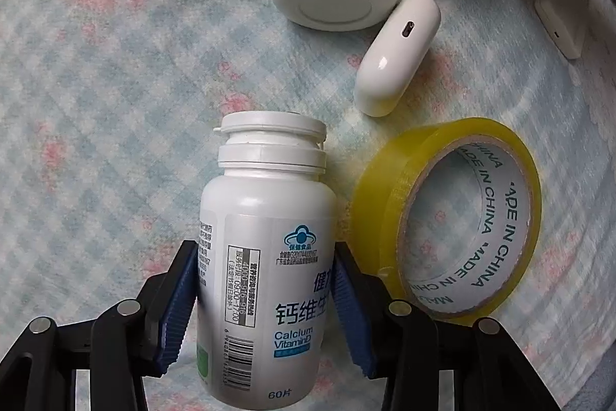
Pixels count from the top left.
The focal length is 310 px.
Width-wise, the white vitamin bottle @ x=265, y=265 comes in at 4.4 cm.
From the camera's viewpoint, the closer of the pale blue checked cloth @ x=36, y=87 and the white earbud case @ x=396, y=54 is the white earbud case.
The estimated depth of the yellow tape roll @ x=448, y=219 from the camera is 14.9 cm.
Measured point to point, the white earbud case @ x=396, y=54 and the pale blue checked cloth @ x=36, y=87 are 17.5 cm apart.
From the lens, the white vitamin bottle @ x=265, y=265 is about 8.9 cm away.
